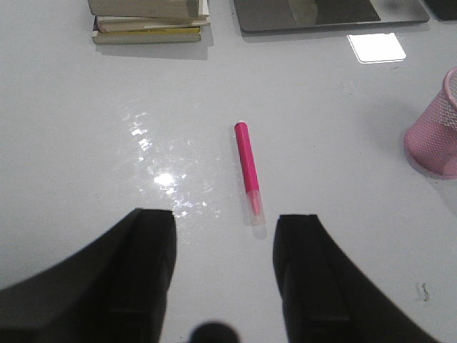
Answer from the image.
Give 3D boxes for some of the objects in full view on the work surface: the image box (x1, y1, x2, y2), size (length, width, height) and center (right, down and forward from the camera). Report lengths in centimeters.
pink marker: [234, 121, 265, 225], [12.1, 1.6, 1.6], [2.3, -0.1, 39.5] cm

